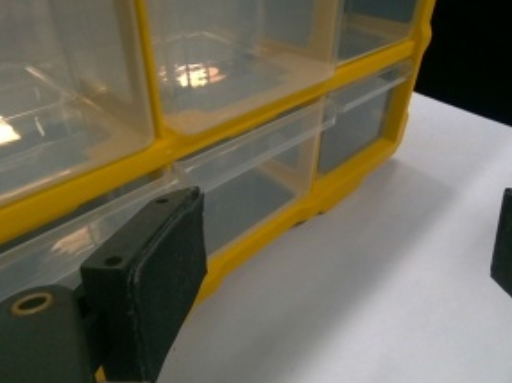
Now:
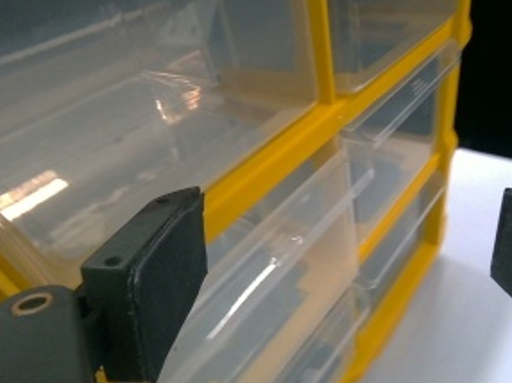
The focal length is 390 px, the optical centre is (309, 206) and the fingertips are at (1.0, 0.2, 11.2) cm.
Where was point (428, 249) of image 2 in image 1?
[386, 144]
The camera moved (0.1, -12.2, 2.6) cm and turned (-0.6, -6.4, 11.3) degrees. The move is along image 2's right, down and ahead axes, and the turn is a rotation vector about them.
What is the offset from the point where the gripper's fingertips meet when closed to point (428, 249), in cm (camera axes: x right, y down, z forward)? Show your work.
Same point in image 1: (386, 144)
Lens distortion: small
With the camera's turn undone = (386, 144) rotated by (0.6, 6.4, -11.3) degrees = (418, 119)
Shift in y = 119 - 249 = -130 px
Pixels from centre = 119 - 206 = -87 px
Depth = (focal length * move down - pixels from centre * move ahead) / shift = (390 * (-12.2) - (-87) * 2.6) / (-130) = (-4758 - (-226.2)) / (-130) = -4531.8 / (-130) = 34.9 cm
Right of the camera = (x - centre x) * depth / focal length = (428 - 309) * 34.9 / 390 = 10.6 cm
Down from the camera = (y - centre y) * depth / focal length = (249 - 206) * 34.9 / 390 = 3.8 cm
Offset = (right, down, depth) - fingertips = (10.6, 3.8, 34.9) - (1.0, 0.2, 11.2) = (9.6, 3.6, 23.7) cm
If I closed now, would that point be between the fingertips? no
